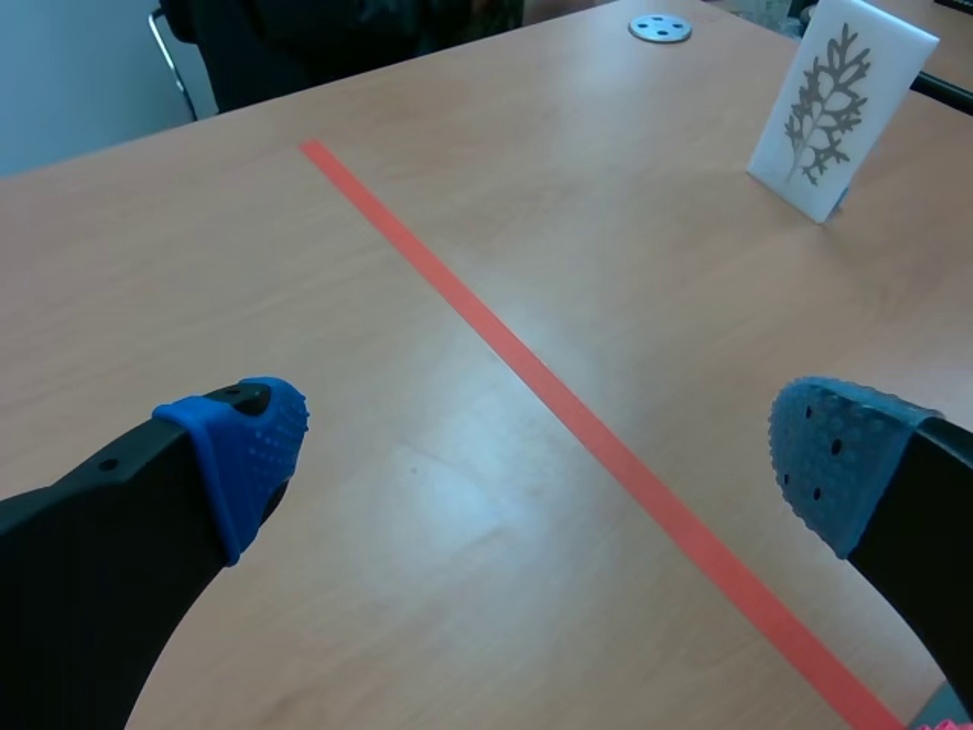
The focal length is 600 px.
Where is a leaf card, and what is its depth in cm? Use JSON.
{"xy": [836, 110], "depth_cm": 45.2}
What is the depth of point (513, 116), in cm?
58.9
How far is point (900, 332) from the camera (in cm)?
42.2
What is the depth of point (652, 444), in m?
0.353
